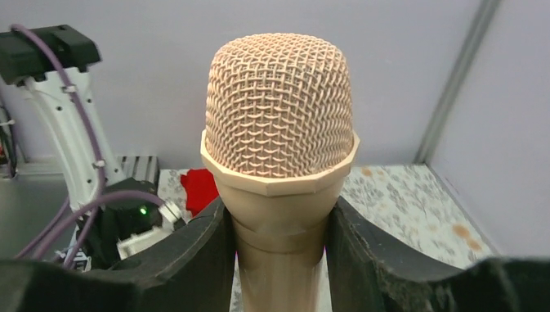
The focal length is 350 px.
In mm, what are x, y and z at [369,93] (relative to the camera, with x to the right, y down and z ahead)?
(233, -152, 861)

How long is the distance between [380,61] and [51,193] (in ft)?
2.550

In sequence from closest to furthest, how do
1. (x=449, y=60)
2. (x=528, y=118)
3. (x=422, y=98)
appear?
(x=528, y=118) < (x=449, y=60) < (x=422, y=98)

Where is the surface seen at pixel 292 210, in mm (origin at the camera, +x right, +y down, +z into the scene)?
(5, 16, 106)

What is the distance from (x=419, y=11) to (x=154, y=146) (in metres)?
0.679

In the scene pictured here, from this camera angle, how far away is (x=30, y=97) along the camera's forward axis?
42.7cm

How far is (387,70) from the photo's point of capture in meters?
0.832

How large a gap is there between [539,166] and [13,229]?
3.287ft

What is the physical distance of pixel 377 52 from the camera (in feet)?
2.627

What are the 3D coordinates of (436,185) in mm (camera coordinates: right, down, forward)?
(423, 77, 911)

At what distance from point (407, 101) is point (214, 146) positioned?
0.876m

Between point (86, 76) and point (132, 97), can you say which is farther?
point (132, 97)

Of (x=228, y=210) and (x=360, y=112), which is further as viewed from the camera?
(x=360, y=112)

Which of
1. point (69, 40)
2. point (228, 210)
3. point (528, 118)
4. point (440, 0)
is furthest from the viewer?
point (440, 0)

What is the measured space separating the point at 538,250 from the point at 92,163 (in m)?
0.785

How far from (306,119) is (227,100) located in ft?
0.073

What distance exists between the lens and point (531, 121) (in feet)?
2.202

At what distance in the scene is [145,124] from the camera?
0.817 meters

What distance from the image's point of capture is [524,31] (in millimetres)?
683

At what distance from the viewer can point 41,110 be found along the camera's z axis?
42.3 cm

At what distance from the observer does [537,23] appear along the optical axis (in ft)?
2.156

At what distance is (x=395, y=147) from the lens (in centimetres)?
97.7
